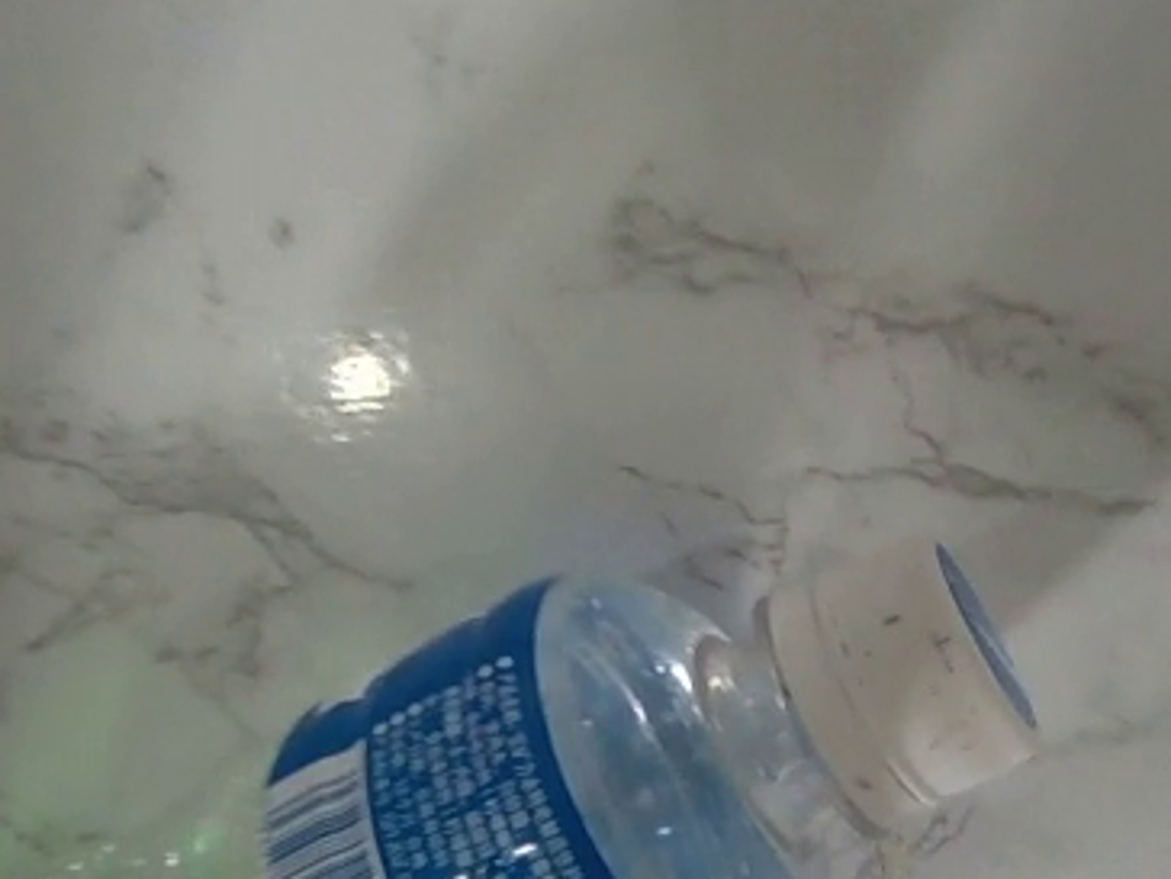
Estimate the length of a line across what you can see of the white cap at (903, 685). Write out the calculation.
True size ≈ 2.8 cm
Edges: (845, 569), (957, 793)
Apparent size = √((957 - 845)² + (793 - 569)²) = 250 px
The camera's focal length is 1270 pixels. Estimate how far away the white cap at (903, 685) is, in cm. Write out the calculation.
Depth = focal length × true size / apparent size = 1270 × 2.8 / 250 = 14.2 cm
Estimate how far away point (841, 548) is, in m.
0.186
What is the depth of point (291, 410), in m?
0.208
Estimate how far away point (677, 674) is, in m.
0.156
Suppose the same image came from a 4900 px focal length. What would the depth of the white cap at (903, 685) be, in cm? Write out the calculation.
Depth = focal length × true size / apparent size = 4900 × 2.8 / 250 = 54.9 cm
